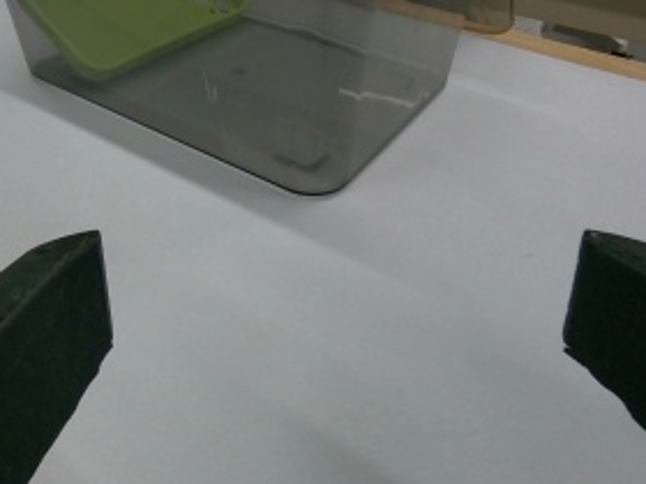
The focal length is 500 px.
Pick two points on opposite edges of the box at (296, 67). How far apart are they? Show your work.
Actual span ≈ 24.7 cm
Endpoints: (31, 67), (448, 67)
Span in pixels = 448 - 31 = 417 px
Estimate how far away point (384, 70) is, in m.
0.21
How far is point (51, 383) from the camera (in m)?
0.07
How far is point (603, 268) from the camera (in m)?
0.08
